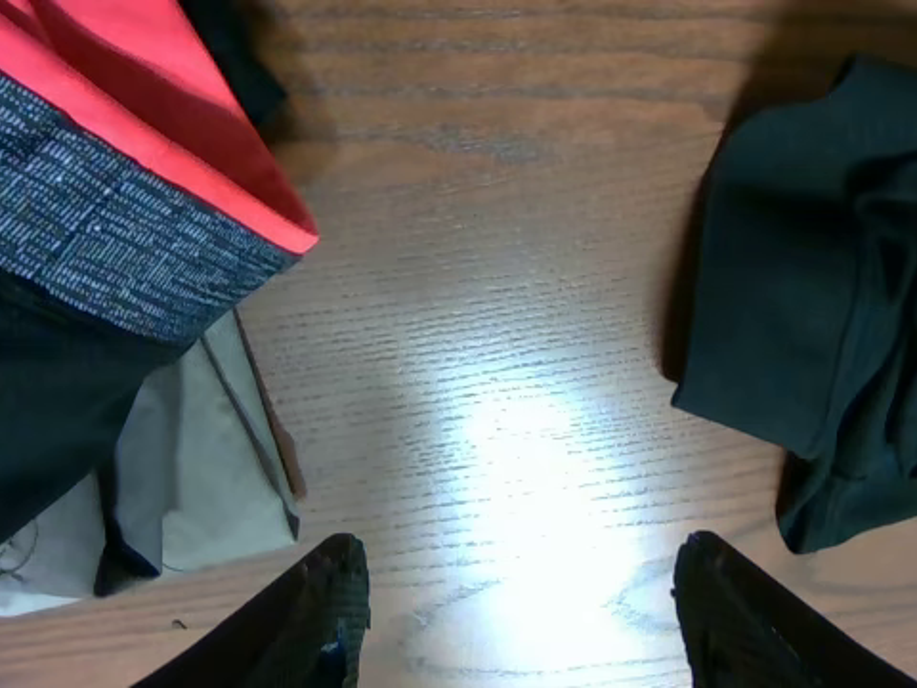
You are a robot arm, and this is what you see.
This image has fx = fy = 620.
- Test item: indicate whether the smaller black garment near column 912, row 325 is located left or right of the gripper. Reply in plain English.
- For alignment with the smaller black garment near column 912, row 325, the direction of travel is right.
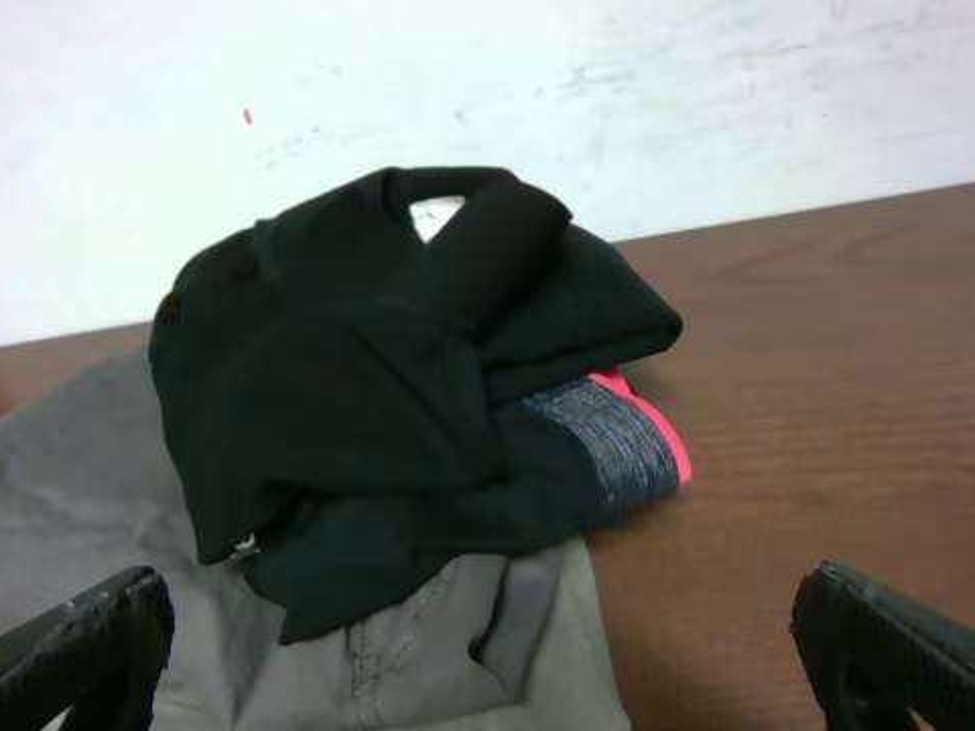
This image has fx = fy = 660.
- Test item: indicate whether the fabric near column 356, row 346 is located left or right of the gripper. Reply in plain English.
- For alignment with the fabric near column 356, row 346, the direction of travel is left.
